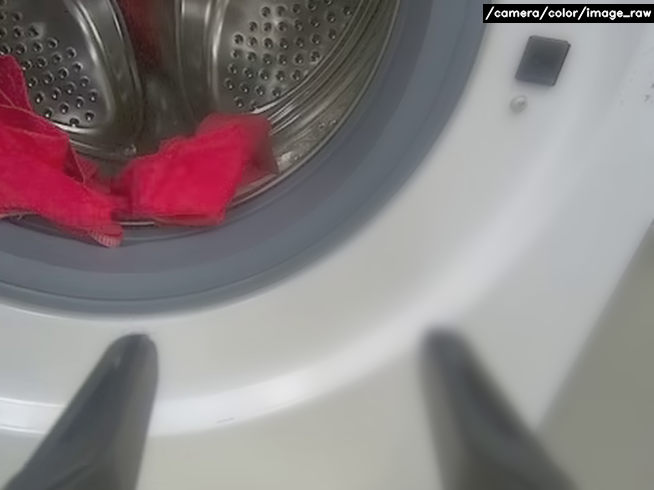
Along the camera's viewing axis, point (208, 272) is 340 millimeters out.
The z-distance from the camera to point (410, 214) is 349 millimeters.
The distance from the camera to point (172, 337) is 357 millimeters.
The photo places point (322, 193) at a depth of 346 millimeters.
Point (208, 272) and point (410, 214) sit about 109 millimeters from each other.
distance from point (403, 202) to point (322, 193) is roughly 42 millimeters
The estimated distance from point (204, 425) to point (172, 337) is 57 millimeters.
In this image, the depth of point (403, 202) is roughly 346 millimeters.
